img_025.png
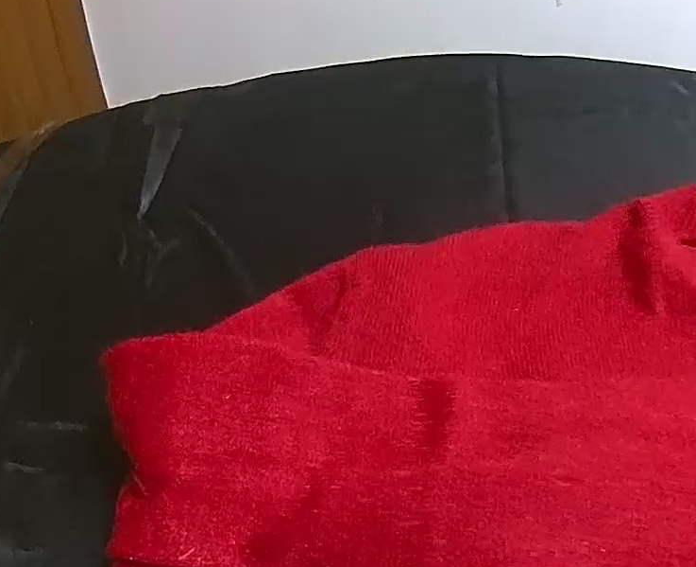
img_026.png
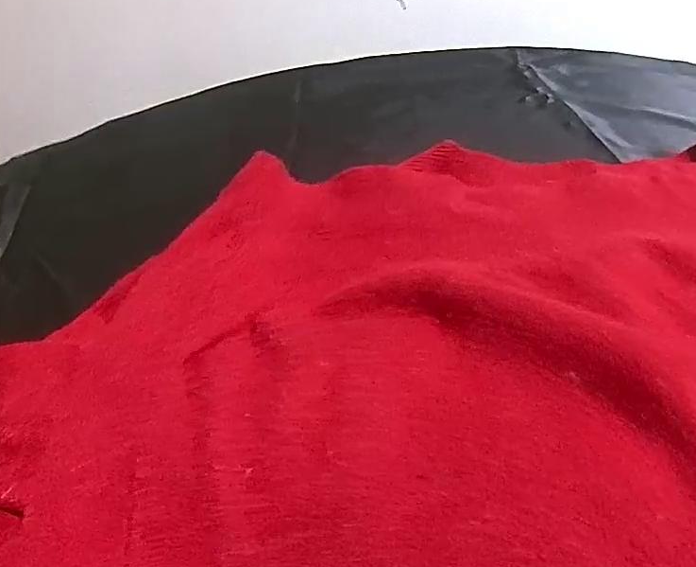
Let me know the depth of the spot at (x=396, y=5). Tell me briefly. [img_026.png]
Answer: Approximately 138.4 cm.
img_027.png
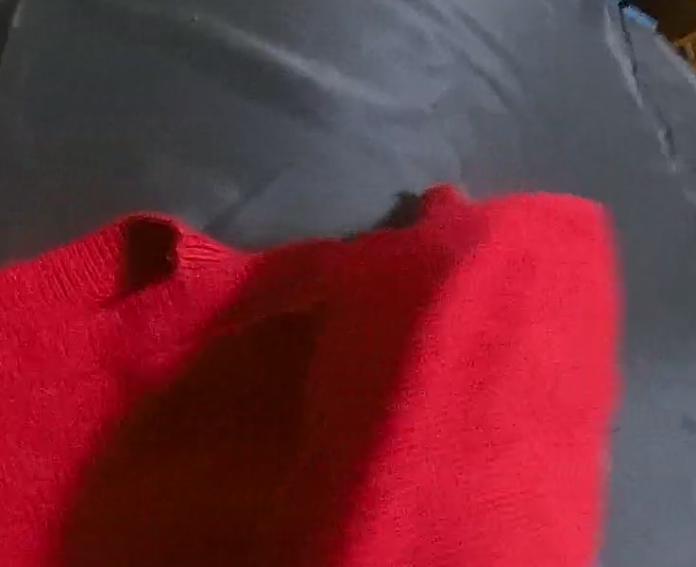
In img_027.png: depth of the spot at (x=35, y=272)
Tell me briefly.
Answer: 11.7 cm from the camera.
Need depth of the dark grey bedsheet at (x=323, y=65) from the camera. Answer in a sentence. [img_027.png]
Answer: The camera is 17.8 cm from the dark grey bedsheet at (x=323, y=65).
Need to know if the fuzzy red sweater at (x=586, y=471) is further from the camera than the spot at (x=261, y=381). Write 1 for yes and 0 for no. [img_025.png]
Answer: 0
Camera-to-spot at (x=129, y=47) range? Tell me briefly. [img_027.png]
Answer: Estimated at 14.8 cm.
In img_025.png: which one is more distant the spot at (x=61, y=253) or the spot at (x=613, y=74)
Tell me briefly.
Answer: The more distant is the spot at (x=613, y=74).
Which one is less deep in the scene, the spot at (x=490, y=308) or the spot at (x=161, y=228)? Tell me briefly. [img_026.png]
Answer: It looks like the spot at (x=490, y=308) is nearer.
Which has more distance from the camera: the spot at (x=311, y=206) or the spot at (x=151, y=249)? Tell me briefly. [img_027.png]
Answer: Probably the spot at (x=311, y=206).
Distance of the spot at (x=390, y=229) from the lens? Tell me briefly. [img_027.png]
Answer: Approximately 15.8 cm.
